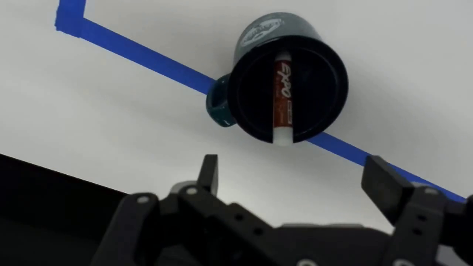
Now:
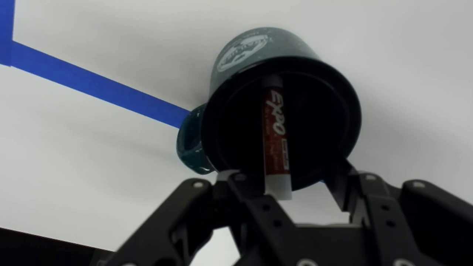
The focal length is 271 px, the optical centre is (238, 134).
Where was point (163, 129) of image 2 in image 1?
[192, 95]
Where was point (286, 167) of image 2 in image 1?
[289, 122]
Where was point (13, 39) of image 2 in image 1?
[84, 16]
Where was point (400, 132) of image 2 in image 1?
[391, 106]
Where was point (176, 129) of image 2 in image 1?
[203, 95]
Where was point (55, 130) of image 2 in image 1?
[107, 91]
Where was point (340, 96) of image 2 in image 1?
[332, 67]
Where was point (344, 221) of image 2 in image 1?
[341, 185]
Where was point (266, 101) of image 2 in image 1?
[277, 71]
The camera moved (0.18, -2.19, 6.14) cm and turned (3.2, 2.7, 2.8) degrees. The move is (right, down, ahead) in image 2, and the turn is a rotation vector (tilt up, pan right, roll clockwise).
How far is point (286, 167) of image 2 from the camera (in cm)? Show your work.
Match in image 1: (289, 122)
Lens distortion: small
Corrected for the turn = (289, 122) rotated by (-3.2, -2.7, -2.8) degrees = (276, 135)
Shift in y = 135 - 167 = -32 px
Pixels from centre = 135 - 134 = 1 px
Depth = (focal length * move down - pixels from centre * move ahead) / shift = (271 * (-2.19) - 1 * 6.14) / (-32) = (-593.49 - 6.14) / (-32) = -599.63 / (-32) = 18.7 cm
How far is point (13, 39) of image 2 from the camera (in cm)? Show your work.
Match in image 1: (84, 16)
Lens distortion: small
Corrected for the turn = (84, 16) rotated by (-3.2, -2.7, -2.8) degrees = (65, 38)
Shift in x = 65 - 13 = 52 px
Pixels from centre = 65 - 238 = -173 px
Depth = (focal length * move right - pixels from centre * move ahead) / shift = (271 * 0.18 - (-173) * 6.14) / 52 = (48.78 - (-1062.22)) / 52 = 1111 / 52 = 21.4 cm
